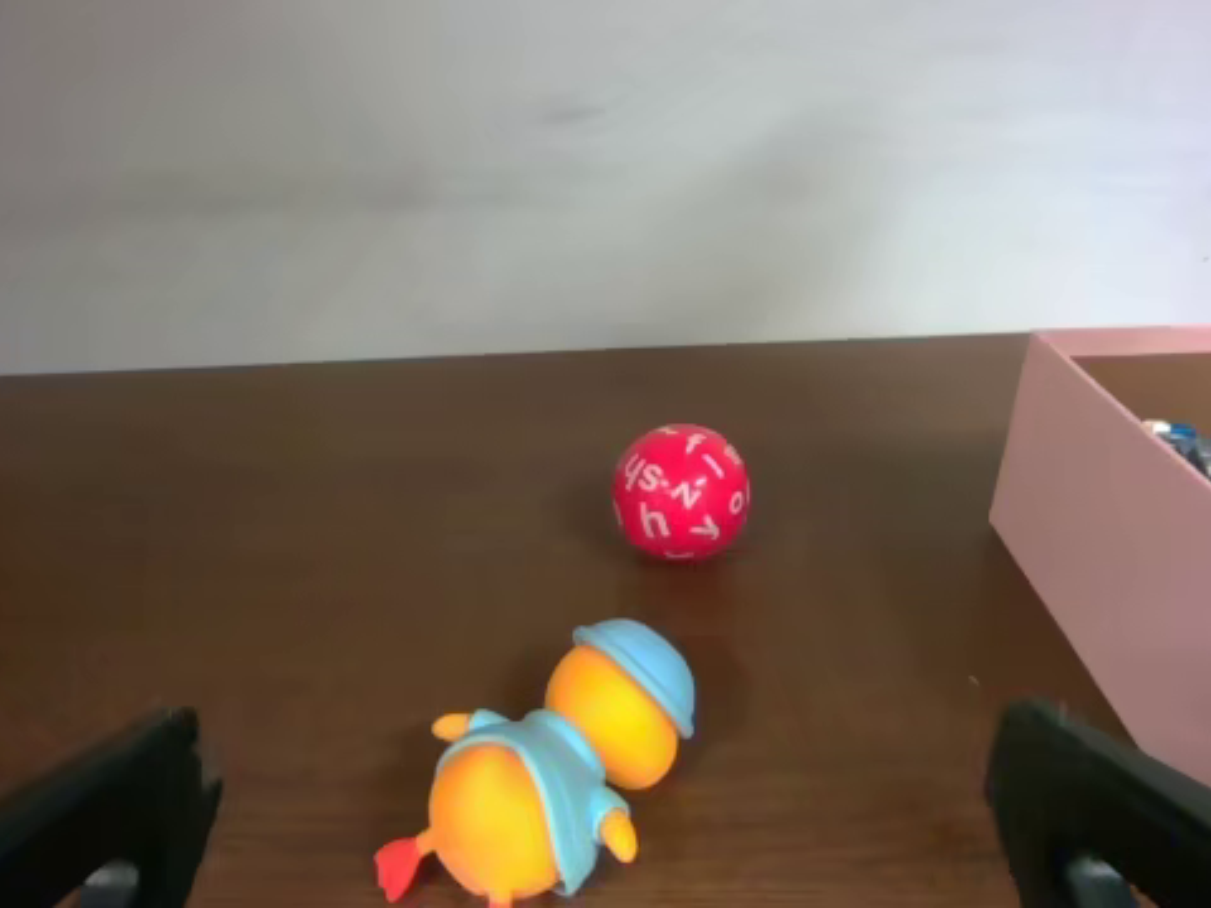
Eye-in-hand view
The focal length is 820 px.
Looking at the picture, what's the actual width of the red ball? (in centimeters)
Answer: Approximately 6.2 centimetres.
Which is nearer to the camera, would you say: the red ball or the duck?
Answer: The duck is closer.
